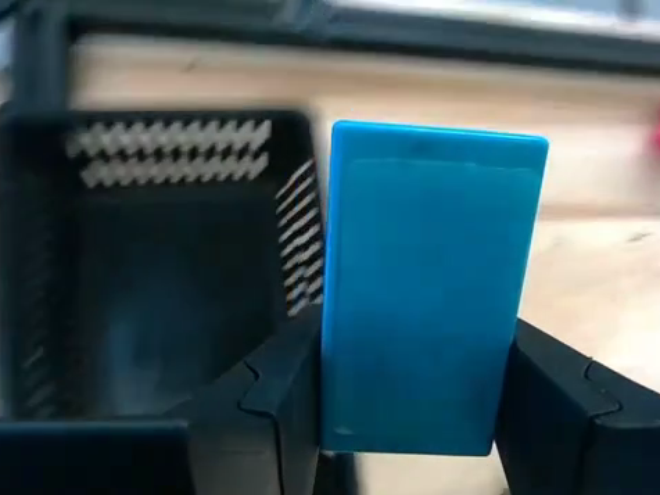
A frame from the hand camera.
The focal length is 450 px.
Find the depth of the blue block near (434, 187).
approximately 0.072m
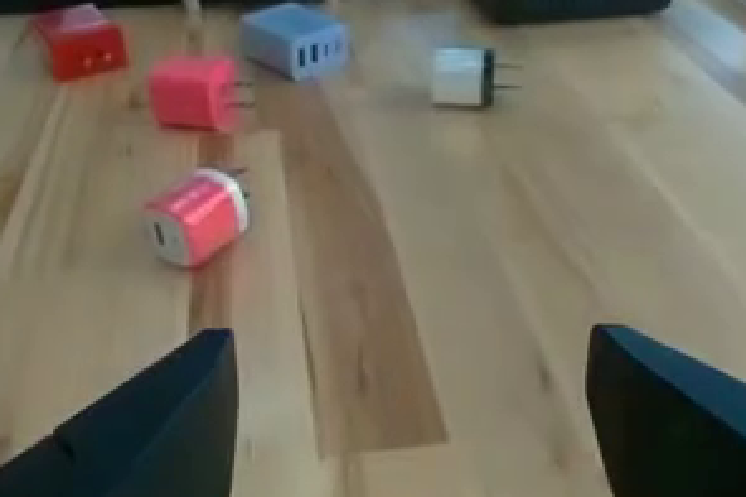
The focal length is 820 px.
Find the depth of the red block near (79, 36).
approximately 0.511m
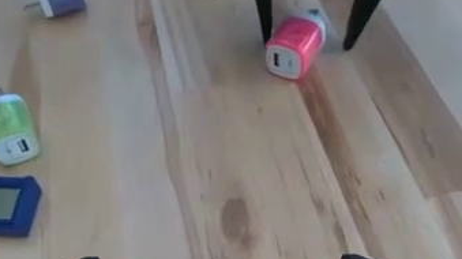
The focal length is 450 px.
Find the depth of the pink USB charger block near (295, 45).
approximately 0.289m
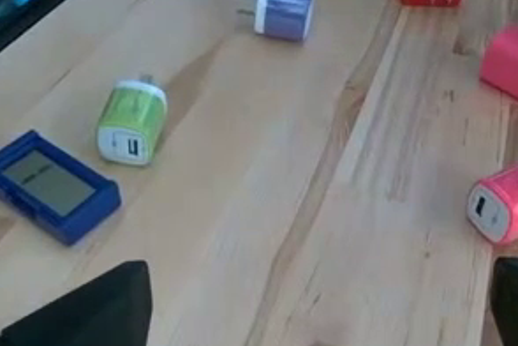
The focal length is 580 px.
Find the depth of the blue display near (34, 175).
approximately 0.280m
